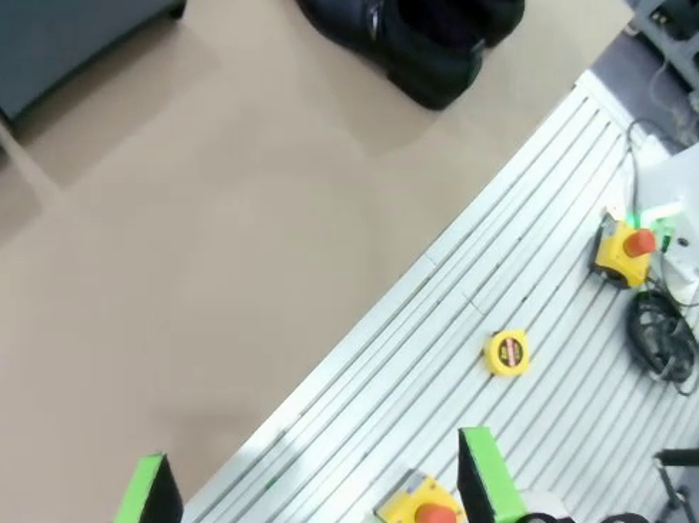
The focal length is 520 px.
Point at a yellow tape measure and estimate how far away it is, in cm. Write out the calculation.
Position in the image: (508, 353)
Edges: (506, 330), (506, 376)
Size in the image = 376 - 330 = 46 px
True size: about 6.0 cm
Depth = focal length * true size / size in the image = 520 * 6.0 / 46 = 67.8 cm
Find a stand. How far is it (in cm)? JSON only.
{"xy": [9, 40], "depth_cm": 39.0}
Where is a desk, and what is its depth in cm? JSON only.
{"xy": [180, 283], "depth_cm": 46.6}
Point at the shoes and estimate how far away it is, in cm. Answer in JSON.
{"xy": [400, 27], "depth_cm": 47.6}
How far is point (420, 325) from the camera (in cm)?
65.3
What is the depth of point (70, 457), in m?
0.420
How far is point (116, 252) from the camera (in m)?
0.459
